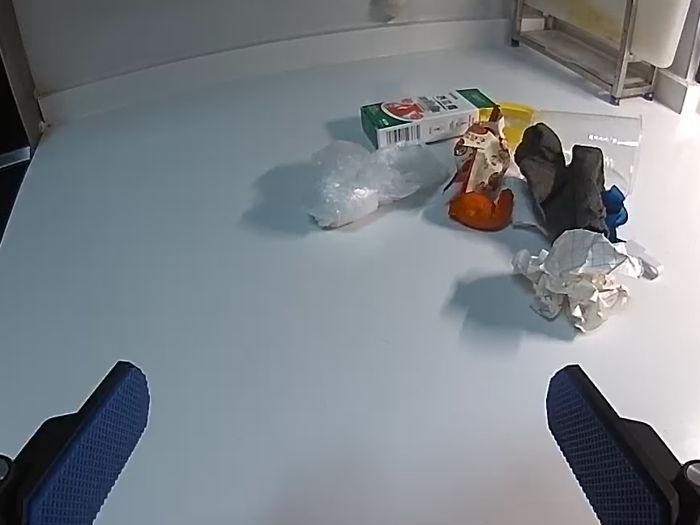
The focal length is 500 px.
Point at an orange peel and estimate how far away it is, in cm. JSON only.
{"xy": [479, 208], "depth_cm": 34.2}
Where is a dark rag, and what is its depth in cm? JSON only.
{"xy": [563, 187], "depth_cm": 32.8}
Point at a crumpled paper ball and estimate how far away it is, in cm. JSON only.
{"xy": [576, 279], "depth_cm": 25.6}
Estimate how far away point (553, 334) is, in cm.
27.5
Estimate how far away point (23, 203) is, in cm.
40.2
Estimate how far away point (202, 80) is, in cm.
57.9
